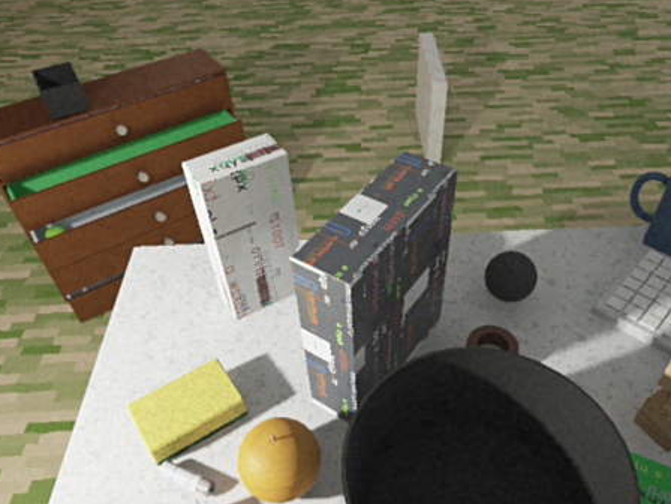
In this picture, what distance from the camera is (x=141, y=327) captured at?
2.104ft

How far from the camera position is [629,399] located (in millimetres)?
539

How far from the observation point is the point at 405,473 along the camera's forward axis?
49.6 cm

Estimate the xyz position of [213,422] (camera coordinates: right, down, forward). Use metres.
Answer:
(-0.112, 0.156, 0.527)

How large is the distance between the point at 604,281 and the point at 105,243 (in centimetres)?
147.4

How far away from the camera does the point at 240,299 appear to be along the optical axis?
62.4 cm

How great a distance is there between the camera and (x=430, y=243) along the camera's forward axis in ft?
1.66

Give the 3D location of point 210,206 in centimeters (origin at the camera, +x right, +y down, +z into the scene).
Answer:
(-11.3, -4.1, 53.4)

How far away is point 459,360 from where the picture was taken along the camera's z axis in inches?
18.22

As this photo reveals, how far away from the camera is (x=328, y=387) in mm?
518

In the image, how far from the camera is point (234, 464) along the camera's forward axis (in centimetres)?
51.6

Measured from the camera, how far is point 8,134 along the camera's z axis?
1583mm

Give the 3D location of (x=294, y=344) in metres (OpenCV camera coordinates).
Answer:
(-0.044, 0.098, 0.612)

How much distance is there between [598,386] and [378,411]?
245 millimetres
